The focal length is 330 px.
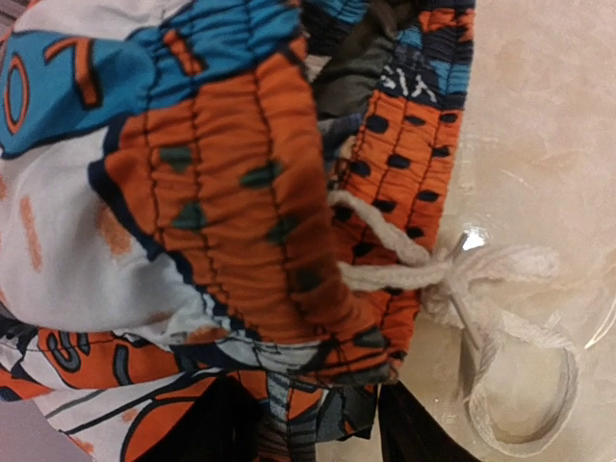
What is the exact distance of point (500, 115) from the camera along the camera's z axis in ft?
0.398

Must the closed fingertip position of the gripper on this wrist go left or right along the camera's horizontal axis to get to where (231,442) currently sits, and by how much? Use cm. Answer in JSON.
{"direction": "left", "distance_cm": 2.3}

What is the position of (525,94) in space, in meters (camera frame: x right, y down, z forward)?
(0.099, -0.059, 0.117)

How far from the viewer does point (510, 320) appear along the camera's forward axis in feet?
0.365

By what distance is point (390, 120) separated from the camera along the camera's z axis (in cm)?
8.3

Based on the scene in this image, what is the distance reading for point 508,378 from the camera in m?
0.108

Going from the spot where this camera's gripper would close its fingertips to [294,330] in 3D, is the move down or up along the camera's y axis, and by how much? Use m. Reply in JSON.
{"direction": "up", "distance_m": 0.036}

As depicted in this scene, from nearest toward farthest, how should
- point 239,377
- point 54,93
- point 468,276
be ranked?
point 54,93 < point 239,377 < point 468,276

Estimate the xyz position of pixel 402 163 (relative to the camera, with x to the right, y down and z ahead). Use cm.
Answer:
(2.5, -1.6, 8.2)

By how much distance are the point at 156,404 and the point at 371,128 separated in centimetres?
10.7

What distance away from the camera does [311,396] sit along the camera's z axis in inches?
3.05

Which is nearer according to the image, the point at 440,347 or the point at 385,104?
the point at 385,104

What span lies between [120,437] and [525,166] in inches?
7.51

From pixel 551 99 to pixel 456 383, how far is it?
0.132 metres

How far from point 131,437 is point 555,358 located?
16.6 centimetres

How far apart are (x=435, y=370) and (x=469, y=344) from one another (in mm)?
18

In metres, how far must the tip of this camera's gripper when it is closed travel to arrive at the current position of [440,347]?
0.063

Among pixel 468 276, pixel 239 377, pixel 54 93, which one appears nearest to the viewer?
pixel 54 93

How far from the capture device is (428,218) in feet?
0.262

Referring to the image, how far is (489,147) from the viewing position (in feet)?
0.402

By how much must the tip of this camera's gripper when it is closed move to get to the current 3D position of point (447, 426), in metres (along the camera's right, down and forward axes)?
(0.061, 0.034, 0.022)

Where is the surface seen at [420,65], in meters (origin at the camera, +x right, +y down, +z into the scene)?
(0.034, -0.047, 0.085)

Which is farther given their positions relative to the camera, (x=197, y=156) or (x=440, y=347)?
(x=440, y=347)

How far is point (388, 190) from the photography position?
0.265 ft

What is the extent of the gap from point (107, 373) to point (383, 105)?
0.112 m

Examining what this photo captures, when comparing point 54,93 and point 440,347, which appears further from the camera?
point 440,347

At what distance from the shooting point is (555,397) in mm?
97
